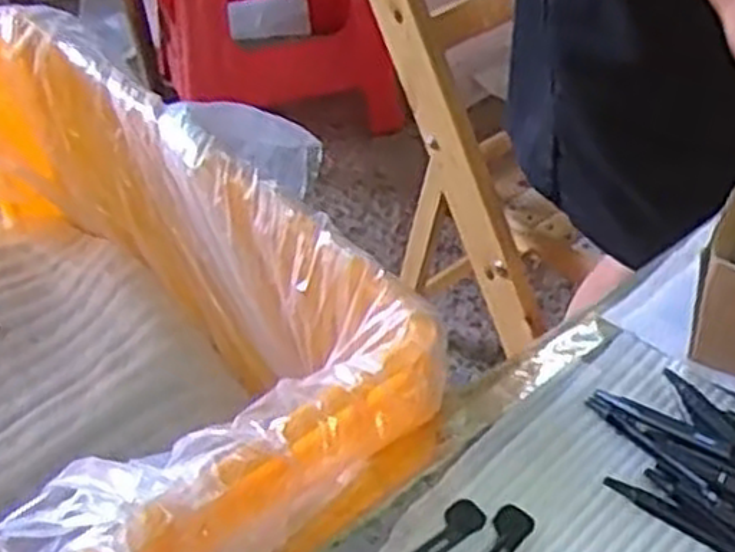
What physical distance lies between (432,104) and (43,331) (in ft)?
1.411

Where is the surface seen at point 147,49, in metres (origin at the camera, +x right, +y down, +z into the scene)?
(-0.333, -0.341, 1.511)

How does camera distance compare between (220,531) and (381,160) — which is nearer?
(220,531)

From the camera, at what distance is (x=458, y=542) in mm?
444

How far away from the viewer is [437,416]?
508mm

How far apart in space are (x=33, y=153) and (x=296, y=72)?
29.32 inches

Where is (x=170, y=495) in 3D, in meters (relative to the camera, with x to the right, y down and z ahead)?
(-0.085, 0.094, 0.424)

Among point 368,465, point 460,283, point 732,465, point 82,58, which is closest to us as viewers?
point 732,465

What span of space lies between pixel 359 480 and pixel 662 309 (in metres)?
0.194

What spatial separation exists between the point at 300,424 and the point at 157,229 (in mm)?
268

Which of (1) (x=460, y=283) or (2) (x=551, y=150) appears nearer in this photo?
(2) (x=551, y=150)

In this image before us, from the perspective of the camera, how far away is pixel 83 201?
75.4cm

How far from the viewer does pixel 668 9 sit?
0.646 m

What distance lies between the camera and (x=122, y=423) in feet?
2.101

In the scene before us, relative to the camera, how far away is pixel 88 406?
669mm

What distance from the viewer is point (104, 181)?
0.720m

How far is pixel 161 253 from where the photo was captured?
694 mm

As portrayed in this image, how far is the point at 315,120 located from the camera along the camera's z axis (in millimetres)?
1535

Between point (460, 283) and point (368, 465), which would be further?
point (460, 283)

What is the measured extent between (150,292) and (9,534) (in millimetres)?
290

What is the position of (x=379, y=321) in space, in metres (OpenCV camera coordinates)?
(0.006, 0.024, 0.517)

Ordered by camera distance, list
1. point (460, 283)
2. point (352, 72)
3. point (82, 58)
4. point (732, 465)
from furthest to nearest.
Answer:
point (352, 72)
point (460, 283)
point (82, 58)
point (732, 465)
